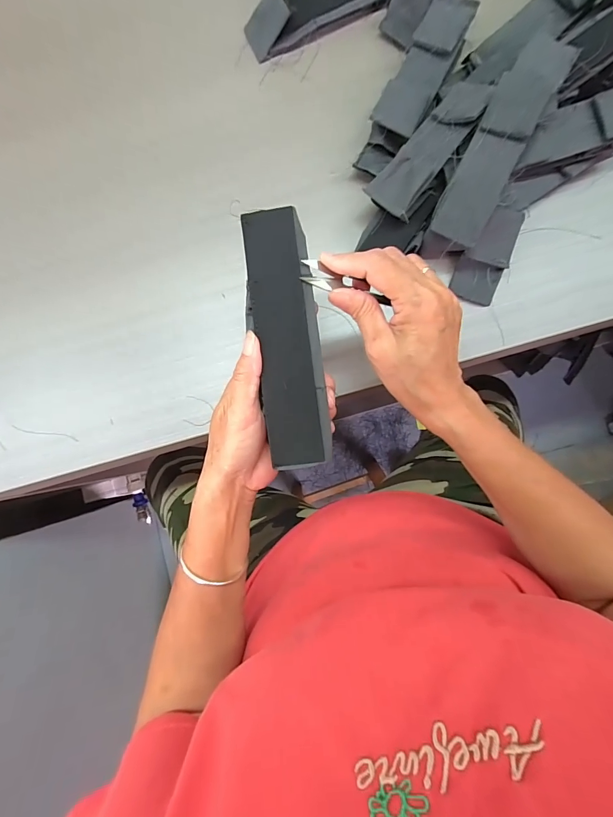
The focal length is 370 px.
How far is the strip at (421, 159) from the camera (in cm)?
34.6
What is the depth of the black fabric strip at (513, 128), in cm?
33.2
